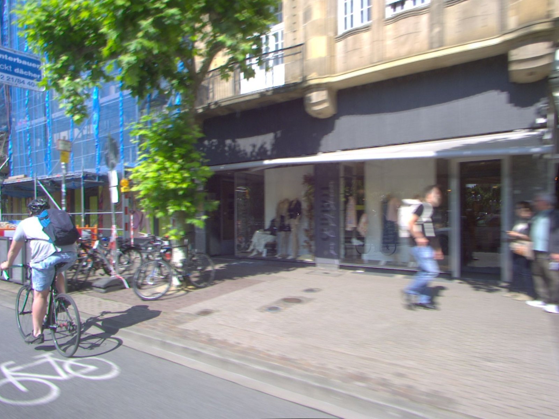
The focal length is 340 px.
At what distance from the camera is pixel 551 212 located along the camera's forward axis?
4.64 meters

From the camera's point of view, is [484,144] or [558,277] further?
[484,144]

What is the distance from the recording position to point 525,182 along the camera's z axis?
6016 millimetres

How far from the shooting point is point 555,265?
445 cm

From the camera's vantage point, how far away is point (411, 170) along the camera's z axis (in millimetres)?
8022

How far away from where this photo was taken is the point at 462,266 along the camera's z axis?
7.40 m

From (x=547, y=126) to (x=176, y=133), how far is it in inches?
262

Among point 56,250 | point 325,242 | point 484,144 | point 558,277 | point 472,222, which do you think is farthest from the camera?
point 472,222

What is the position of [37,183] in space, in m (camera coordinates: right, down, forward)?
(-8.21, -0.84, 12.25)

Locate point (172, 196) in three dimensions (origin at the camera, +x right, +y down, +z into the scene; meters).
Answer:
(-2.00, -0.23, 6.57)

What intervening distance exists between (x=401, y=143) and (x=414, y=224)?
303cm

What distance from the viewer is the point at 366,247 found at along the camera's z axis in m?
8.71

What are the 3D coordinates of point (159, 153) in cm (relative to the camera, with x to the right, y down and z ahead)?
(-220, -100, 652)

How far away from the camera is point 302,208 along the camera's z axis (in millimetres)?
9754

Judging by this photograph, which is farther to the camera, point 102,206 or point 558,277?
point 102,206

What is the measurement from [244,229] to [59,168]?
6458mm

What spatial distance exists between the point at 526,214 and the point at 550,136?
6.91 ft

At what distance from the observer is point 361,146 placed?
7.87m

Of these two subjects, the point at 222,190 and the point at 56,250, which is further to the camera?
the point at 222,190

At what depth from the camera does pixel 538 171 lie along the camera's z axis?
5.90 metres

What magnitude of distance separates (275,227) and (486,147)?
6075 millimetres

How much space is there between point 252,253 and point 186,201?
4.20m

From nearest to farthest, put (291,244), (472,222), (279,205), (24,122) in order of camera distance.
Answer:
(291,244) < (279,205) < (472,222) < (24,122)
